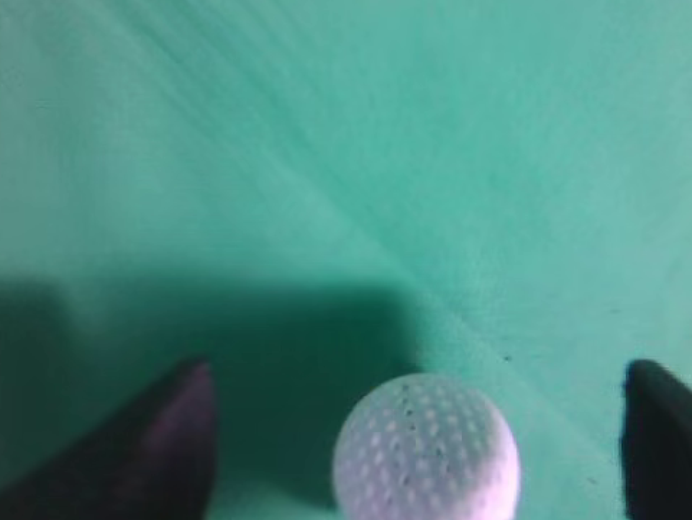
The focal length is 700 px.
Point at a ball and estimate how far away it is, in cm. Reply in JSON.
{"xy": [426, 468], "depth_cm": 15.1}
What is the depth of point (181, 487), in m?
0.10
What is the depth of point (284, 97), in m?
0.20
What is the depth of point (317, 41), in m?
0.19
